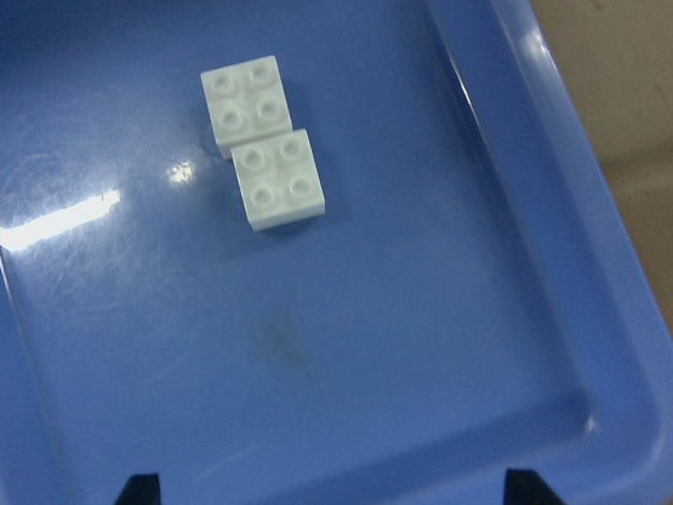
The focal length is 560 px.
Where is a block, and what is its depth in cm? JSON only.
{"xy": [243, 92], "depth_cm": 23.2}
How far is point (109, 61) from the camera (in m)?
0.26
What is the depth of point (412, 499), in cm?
23.0
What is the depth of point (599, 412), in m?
0.23
